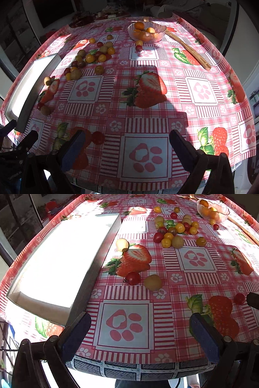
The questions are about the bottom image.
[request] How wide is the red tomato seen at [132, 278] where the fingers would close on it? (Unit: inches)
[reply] 0.9
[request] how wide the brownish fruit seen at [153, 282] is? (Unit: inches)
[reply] 0.9
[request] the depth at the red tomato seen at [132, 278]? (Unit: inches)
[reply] 6.7
